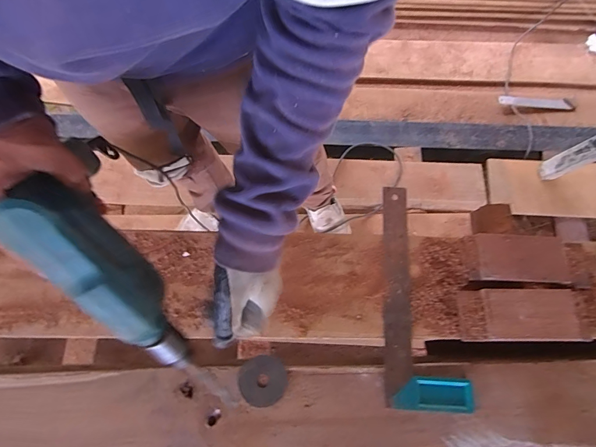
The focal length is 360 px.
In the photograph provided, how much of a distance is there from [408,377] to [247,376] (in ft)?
0.694

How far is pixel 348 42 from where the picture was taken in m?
0.293

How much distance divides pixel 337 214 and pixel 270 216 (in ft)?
2.594

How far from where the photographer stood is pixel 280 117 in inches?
12.58

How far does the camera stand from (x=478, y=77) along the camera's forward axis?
1456 mm

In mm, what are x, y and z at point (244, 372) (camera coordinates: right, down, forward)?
(-69, 193, 465)

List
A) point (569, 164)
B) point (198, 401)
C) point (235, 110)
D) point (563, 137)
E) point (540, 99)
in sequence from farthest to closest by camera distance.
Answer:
1. point (540, 99)
2. point (563, 137)
3. point (569, 164)
4. point (235, 110)
5. point (198, 401)

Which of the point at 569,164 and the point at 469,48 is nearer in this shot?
the point at 569,164

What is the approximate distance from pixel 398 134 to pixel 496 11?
824mm

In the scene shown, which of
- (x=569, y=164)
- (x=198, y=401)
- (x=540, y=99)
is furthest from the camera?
(x=540, y=99)

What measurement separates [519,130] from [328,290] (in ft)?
3.871

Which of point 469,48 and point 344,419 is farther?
point 469,48

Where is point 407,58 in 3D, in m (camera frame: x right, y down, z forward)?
(0.446, -0.674, 1.472)

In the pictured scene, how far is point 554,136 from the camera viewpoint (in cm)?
131.6

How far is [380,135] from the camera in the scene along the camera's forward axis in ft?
4.141

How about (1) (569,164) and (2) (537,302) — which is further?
(1) (569,164)

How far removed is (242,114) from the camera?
0.340 meters

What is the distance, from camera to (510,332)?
0.477 m

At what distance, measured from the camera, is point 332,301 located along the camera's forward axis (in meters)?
0.493

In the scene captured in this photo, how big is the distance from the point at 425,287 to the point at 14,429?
0.561 m

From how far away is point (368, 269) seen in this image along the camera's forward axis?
50.7cm

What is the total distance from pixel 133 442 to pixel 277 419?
178mm

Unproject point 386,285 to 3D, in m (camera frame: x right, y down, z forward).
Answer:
(0.124, 0.086, 0.502)
